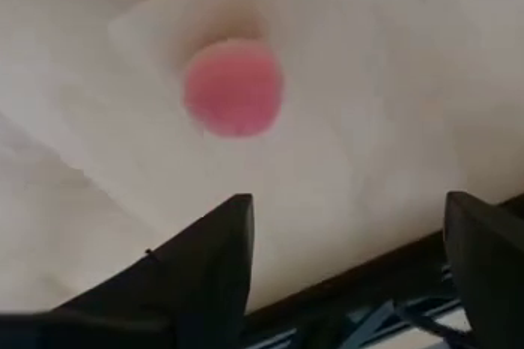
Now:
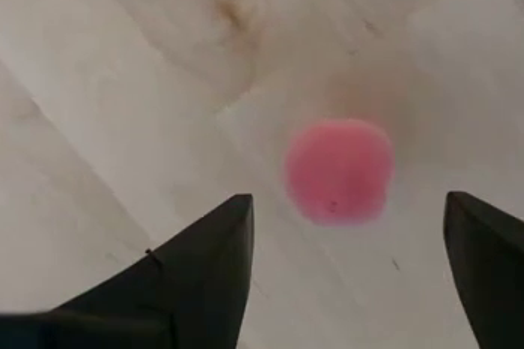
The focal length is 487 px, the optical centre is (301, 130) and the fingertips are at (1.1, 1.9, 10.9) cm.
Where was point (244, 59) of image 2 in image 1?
out of view
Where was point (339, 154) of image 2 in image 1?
[241, 81]
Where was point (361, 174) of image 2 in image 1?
[261, 100]
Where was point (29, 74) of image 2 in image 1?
out of view
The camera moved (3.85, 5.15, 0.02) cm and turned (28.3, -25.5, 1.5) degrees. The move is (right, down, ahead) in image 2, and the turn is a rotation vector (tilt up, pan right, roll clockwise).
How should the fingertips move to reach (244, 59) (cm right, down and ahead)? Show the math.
Match in image 1: out of view, so can't triangulate
Depth by eye ~ 15.2 cm
Right of the camera = (x - centre x) * depth / focal length = (244 - 301) * 15.2 / 487 = -1.8 cm
Down from the camera = (y - centre y) * depth / focal length = (59 - 130) * 15.2 / 487 = -2.2 cm
From the fingertips = (right, down, depth) - fingertips = (-1.8, -2.2, 15.2) - (1.1, 1.9, 10.9) = (-2.9, -4.1, 4.3) cm
Is that point where the fingertips would close? no
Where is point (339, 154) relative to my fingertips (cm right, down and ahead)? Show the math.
Match in image 1: (241, 81)
Lens distortion: small
Without the rotation = (241, 81) rotated by (-28.3, 25.5, -1.5) degrees = (475, 339)
Disparity in y = 339 - 154 = 185 px
Pixels from centre = 339 - 130 = 209 px
Depth = (focal length * move down - pixels from centre * move ahead) / disparity = (487 * 5.15 - 209 * 0.02) / 185 = (2508.05 - 4.18) / 185 = 2503.87 / 185 = 13.5 cm
Right of the camera = (x - centre x) * depth / focal length = (339 - 301) * 13.5 / 487 = 1.1 cm
Down from the camera = (y - centre y) * depth / focal length = (154 - 130) * 13.5 / 487 = 0.7 cm
From the fingertips = (right, down, depth) - fingertips = (1.1, 0.7, 13.5) - (1.1, 1.9, 10.9) = (0.0, -1.2, 2.6) cm
Is that point where the fingertips would close? no
